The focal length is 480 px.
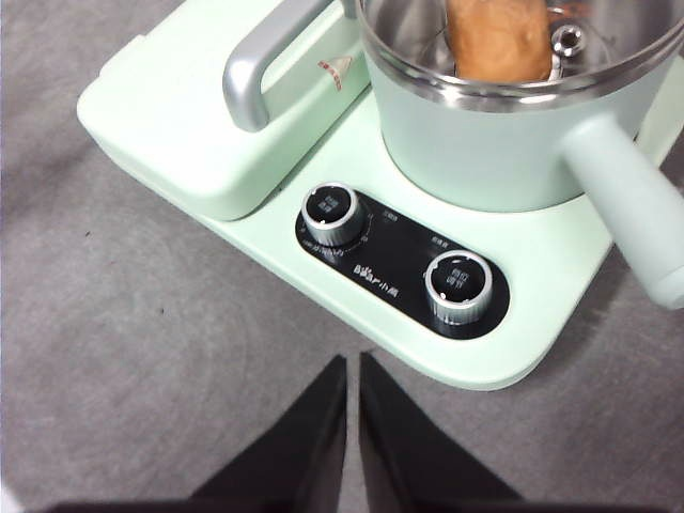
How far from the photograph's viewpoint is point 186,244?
0.380 m

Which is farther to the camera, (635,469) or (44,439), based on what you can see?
(44,439)

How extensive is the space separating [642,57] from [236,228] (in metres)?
0.229

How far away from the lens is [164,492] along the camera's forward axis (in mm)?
292

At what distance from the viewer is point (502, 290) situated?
0.252m

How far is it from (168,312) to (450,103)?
25.0 centimetres

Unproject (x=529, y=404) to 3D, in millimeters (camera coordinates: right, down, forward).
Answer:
(102, 86, 277)

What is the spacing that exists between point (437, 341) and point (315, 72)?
18.5cm

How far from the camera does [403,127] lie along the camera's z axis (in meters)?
0.256

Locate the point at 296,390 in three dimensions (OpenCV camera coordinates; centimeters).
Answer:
(-3.4, 8.6, 30.7)

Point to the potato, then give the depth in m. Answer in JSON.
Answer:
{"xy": [494, 37], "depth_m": 0.235}

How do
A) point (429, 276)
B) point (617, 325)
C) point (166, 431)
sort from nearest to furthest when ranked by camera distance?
point (429, 276)
point (617, 325)
point (166, 431)

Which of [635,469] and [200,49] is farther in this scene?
[200,49]

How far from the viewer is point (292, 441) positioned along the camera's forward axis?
8.1 cm

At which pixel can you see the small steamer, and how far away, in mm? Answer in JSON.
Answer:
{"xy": [502, 139], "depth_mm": 222}

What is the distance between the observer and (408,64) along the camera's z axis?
0.716ft

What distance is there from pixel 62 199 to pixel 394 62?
0.350 meters

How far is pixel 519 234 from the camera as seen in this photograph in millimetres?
267

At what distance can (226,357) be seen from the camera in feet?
1.071
